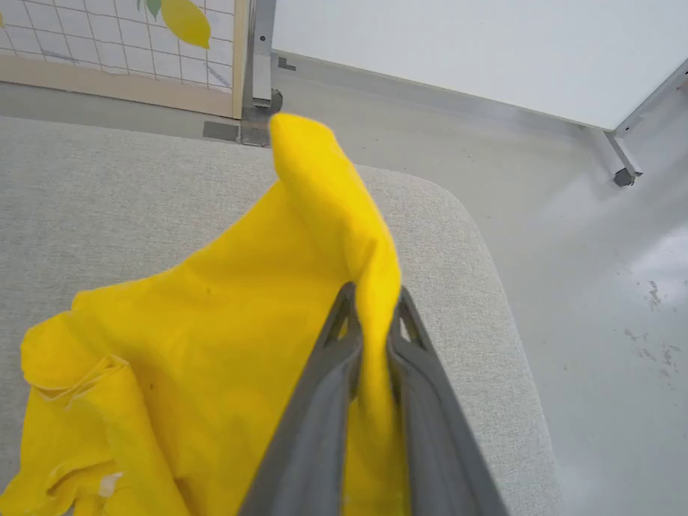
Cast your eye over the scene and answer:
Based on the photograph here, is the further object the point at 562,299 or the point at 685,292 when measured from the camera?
the point at 685,292

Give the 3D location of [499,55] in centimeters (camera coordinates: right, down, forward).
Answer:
(40.7, -52.7, 94.6)

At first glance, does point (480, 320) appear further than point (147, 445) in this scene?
Yes

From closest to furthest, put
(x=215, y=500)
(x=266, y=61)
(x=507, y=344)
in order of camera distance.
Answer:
(x=215, y=500), (x=507, y=344), (x=266, y=61)

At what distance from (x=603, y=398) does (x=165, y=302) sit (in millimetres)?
906

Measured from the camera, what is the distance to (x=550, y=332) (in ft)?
2.613

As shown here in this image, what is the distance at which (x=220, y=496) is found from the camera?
140mm

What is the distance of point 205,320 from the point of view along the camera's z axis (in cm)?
14.4

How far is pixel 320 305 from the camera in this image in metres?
0.127

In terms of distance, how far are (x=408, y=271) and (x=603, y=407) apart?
705 mm

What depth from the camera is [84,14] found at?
62.7 cm

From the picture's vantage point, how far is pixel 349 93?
1040 mm

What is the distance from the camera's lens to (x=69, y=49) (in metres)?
0.676

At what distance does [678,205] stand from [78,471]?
5.780 feet

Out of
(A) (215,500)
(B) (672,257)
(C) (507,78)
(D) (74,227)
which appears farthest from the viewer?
(B) (672,257)

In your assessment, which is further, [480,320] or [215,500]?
[480,320]

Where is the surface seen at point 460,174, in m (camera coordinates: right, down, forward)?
(0.327, -0.231, 1.027)

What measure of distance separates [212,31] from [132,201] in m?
0.536

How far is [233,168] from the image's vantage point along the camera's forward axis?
0.334m

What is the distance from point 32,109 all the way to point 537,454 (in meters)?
0.967

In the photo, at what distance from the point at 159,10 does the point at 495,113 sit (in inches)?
40.04

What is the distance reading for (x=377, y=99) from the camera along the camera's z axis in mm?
1057

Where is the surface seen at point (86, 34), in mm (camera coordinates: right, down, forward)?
(-454, -395, 656)
